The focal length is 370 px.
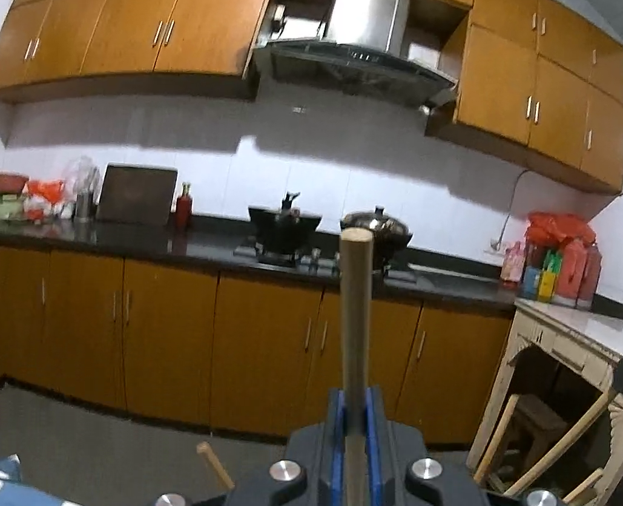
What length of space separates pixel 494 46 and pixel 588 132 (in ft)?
2.233

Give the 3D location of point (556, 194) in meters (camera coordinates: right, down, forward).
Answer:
(1.473, -0.413, 1.908)

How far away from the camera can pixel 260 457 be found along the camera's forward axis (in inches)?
52.71

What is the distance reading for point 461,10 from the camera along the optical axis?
1.439 metres

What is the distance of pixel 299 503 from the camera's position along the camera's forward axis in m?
0.067

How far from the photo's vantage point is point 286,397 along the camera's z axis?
1397 mm

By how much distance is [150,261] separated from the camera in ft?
4.246

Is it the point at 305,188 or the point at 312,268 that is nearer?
the point at 312,268

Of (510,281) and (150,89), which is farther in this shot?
(510,281)

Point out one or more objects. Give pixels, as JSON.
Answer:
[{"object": "round wooden stick", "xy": [356, 324]}]

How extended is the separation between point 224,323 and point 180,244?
0.376 m

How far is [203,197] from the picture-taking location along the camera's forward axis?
1837mm

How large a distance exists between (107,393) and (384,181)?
1668 millimetres

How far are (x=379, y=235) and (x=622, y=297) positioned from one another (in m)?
1.384

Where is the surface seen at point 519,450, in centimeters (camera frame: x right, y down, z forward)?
(97.8, 91.8, 137.2)

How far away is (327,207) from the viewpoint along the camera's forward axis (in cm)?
187.0

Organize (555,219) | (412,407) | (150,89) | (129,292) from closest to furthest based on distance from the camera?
(129,292), (412,407), (150,89), (555,219)

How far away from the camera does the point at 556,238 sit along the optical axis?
1704 mm
